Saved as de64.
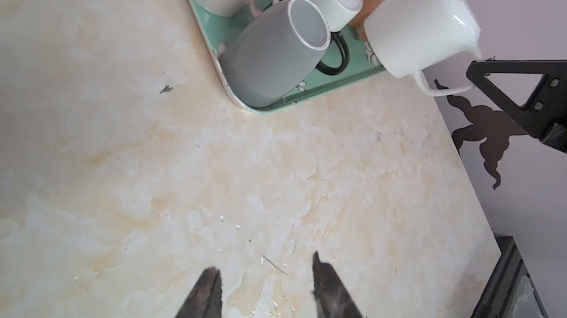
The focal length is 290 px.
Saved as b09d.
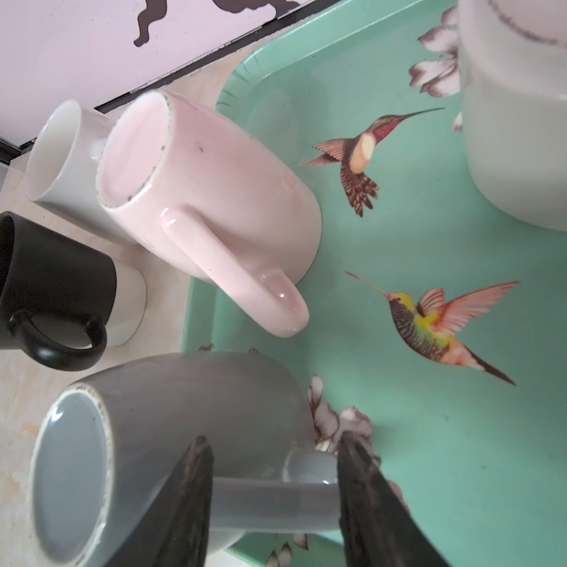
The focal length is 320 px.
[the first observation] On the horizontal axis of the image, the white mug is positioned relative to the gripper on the right.
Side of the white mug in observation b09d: left.
